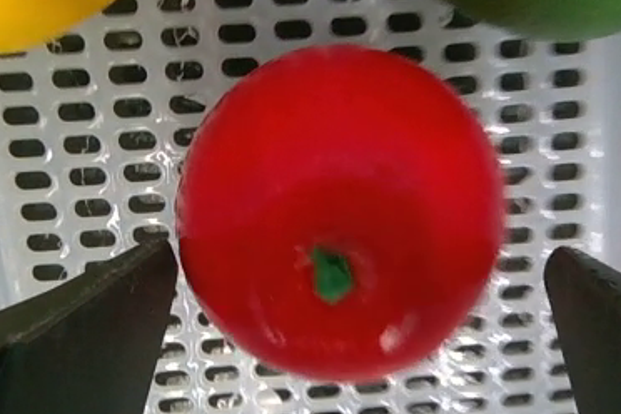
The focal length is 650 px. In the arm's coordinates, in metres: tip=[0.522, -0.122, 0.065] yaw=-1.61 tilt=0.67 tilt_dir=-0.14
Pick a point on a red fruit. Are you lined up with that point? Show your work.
Red fruit: at (343, 197)
Spot straight below the gripper: (361, 262)
Gap right in the image ≈ -0.006 m
Gap up in the image ≈ 0.020 m
Image right, in the arm's axes = (cos(yaw), sin(yaw)) = (cos(-1.61), sin(-1.61)) = (-0.039, -0.999)
Image up, in the arm's axes = (-sin(yaw), cos(yaw)) = (0.999, -0.039)
Move = gap right × image right + gap up × image up = -0.006 × (-0.039, -0.999) + 0.020 × (0.999, -0.039) = (0.020, 0.005) m
Target = tip + move = (0.522, -0.122) + (0.020, 0.005) = (0.542, -0.117) m
Length of the move = √(0.020² + 0.005²) = 0.021 m
Lined up (within 0.02 m)? 0.021 ≥ 0.02, so no
